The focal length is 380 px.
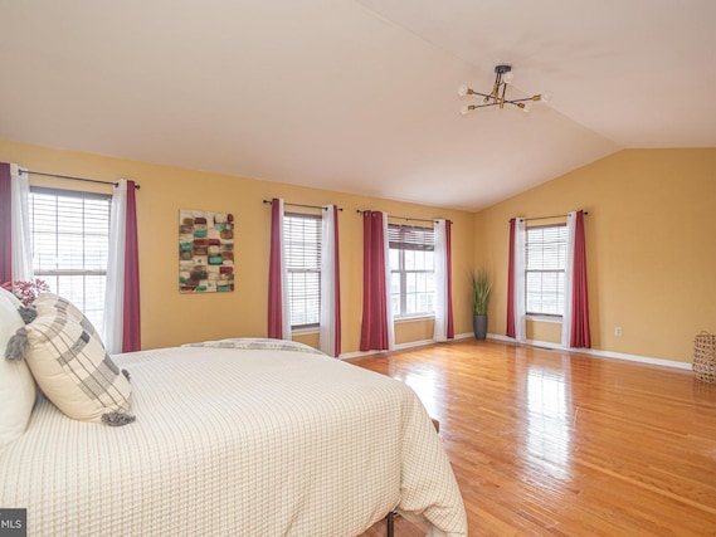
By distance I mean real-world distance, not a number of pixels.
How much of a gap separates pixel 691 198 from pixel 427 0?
4508mm

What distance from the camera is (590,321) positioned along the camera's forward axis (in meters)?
5.62

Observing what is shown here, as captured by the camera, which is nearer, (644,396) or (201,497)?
(201,497)

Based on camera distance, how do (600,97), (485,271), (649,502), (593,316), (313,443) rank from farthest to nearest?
1. (485,271)
2. (593,316)
3. (600,97)
4. (649,502)
5. (313,443)

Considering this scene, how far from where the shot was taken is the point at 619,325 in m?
5.35

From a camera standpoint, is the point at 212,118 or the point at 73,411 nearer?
the point at 73,411

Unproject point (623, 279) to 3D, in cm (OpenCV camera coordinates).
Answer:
(360, 16, 533)

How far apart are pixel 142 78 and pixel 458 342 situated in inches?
222

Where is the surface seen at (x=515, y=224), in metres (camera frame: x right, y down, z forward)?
(2.55, -0.72, 6.31)

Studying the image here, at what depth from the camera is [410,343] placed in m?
6.10

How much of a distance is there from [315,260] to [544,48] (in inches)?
130

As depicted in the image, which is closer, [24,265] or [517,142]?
[24,265]

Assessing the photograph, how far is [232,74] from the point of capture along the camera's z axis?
8.95ft

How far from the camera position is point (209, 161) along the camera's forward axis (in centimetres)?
388

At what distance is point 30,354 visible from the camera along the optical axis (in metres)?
1.13

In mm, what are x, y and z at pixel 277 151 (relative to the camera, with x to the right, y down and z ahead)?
(-838, -1210, 3898)

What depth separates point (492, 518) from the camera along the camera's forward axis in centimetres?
189

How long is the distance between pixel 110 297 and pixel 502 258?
5.80m

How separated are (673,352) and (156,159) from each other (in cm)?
642

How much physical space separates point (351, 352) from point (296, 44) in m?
3.88

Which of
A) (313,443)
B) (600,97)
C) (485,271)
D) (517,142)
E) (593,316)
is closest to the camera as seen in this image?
(313,443)

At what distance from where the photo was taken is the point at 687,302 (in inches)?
190

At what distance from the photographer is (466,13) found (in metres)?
2.37
